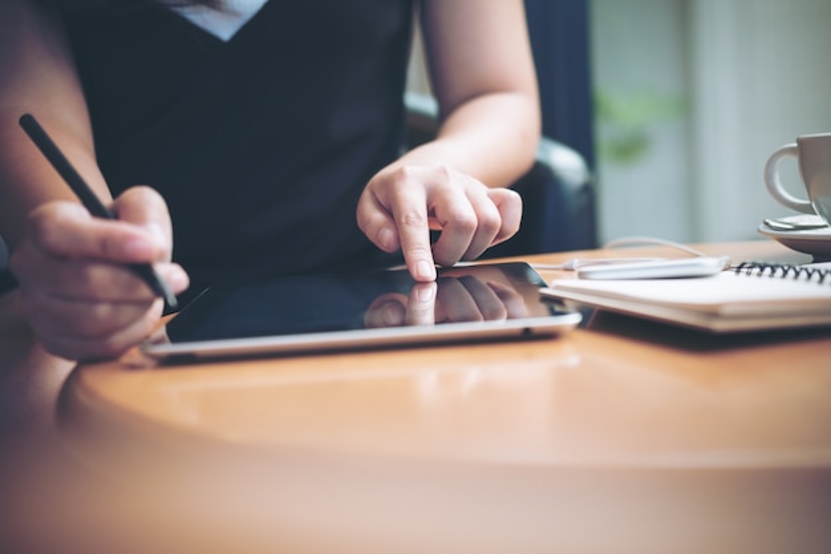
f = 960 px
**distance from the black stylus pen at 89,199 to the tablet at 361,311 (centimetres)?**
15.9 cm

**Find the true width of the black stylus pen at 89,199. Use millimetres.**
8 mm

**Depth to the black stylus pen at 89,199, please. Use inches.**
20.3 in

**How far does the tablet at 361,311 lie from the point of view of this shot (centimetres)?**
52.8 cm

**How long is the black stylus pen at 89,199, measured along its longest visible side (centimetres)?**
13.3 cm

